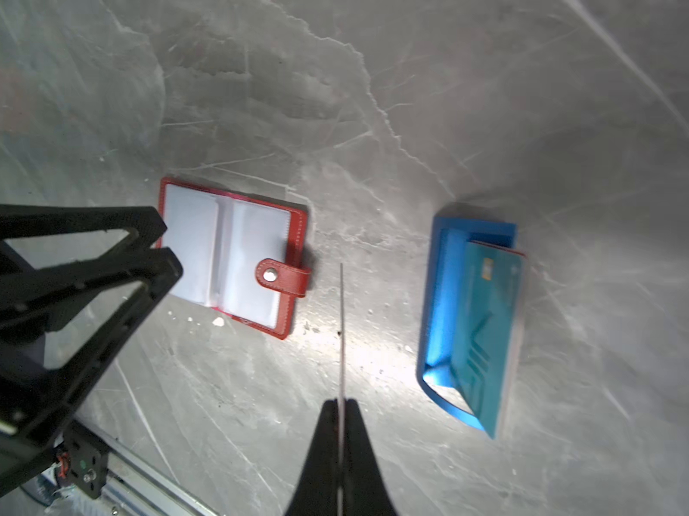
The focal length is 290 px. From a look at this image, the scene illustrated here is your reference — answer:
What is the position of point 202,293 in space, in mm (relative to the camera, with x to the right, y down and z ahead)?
(-129, 30, 261)

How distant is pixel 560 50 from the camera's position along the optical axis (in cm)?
16.4

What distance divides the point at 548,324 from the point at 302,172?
0.640ft

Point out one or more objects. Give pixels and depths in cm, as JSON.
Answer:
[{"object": "small blue tray", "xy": [442, 268], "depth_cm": 18.7}, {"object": "teal credit card", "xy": [487, 321], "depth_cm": 15.5}]

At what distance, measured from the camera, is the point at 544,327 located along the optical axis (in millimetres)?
186

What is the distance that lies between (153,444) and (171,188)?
273 mm

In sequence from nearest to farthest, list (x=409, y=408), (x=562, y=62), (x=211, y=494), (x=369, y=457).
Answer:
(x=369, y=457), (x=562, y=62), (x=409, y=408), (x=211, y=494)

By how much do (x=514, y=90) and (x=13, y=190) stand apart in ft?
1.86

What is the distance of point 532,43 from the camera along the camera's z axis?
16.8 centimetres

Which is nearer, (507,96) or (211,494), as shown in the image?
(507,96)

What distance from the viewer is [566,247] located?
0.578 ft

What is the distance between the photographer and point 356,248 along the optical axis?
0.22 meters

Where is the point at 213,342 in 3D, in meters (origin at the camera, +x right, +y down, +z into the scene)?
(-0.127, 0.076, 0.281)

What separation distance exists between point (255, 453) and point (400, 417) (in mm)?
151

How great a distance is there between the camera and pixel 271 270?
8.56 inches

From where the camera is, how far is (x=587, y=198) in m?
0.17

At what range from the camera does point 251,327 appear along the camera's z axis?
263 mm

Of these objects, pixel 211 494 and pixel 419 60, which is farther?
pixel 211 494
